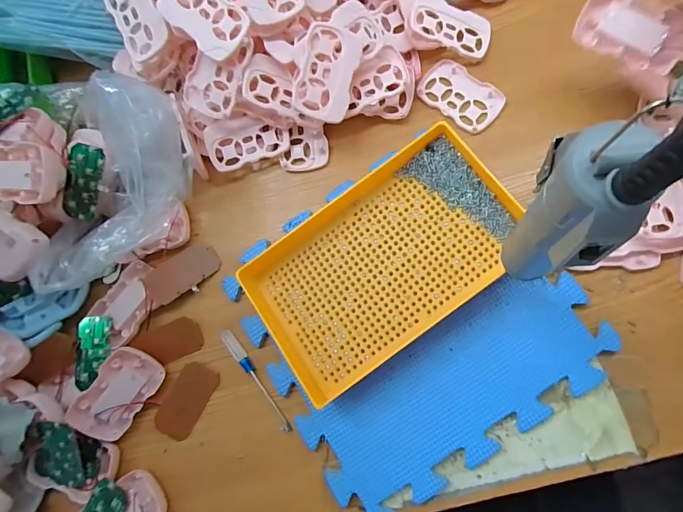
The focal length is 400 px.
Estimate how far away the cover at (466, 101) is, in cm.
41.7
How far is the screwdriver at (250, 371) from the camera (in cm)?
38.8
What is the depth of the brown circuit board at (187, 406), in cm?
39.5
